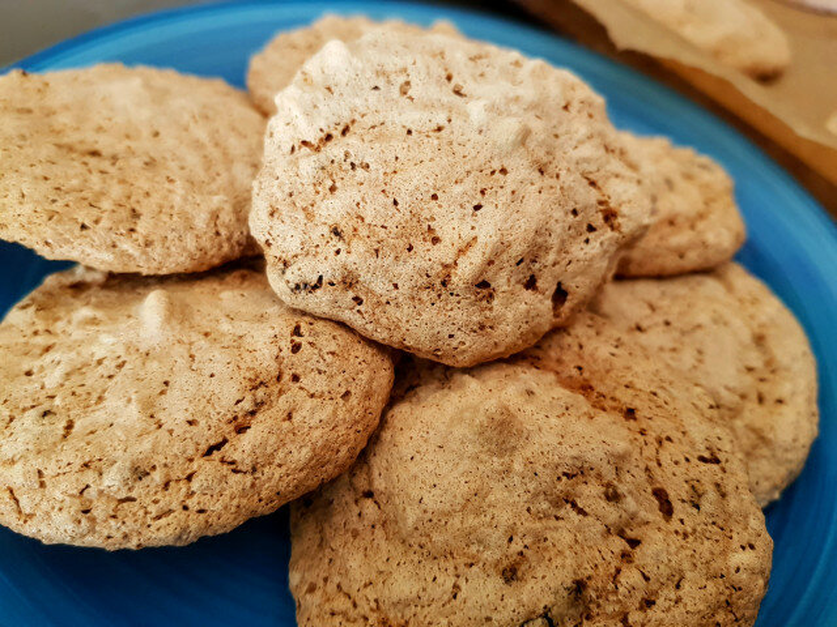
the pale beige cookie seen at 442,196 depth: 151 millimeters.
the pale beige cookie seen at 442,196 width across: 72 millimeters.
